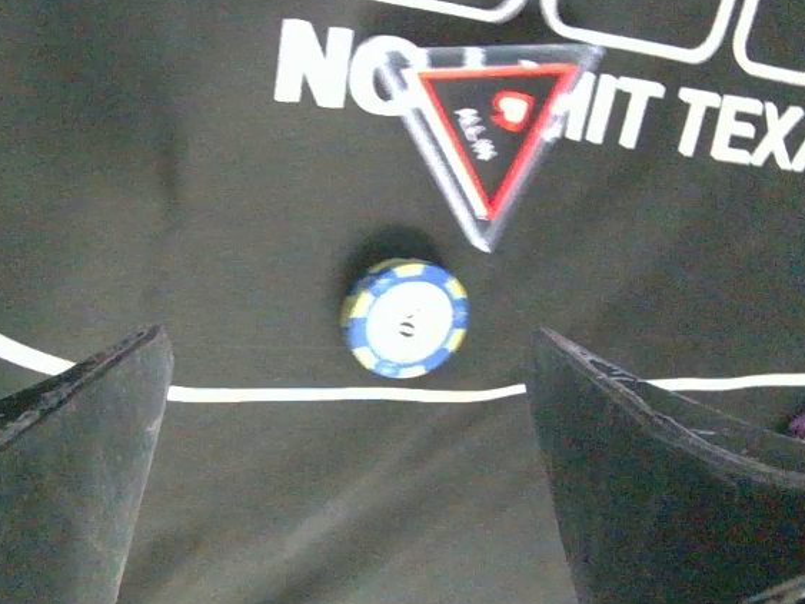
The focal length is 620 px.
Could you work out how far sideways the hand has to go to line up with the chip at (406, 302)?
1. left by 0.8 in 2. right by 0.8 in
2.
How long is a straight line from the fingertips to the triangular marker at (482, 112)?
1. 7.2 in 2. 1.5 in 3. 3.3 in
3.
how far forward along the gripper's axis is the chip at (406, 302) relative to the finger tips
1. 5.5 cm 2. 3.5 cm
2.
